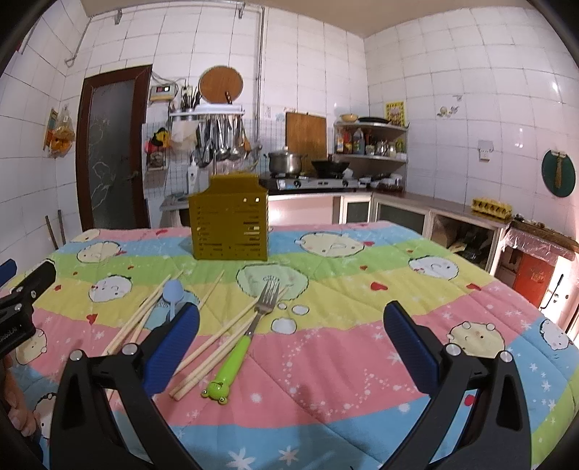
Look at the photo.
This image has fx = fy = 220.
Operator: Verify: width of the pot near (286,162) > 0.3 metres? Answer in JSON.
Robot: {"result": false}
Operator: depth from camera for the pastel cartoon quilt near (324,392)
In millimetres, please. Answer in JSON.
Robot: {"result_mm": 155}
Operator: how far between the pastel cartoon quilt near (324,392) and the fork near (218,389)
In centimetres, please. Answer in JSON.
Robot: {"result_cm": 9.0}
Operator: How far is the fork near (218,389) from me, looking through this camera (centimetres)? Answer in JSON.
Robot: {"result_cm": 14.7}
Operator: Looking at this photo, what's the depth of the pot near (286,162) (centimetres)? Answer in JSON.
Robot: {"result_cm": 151.1}
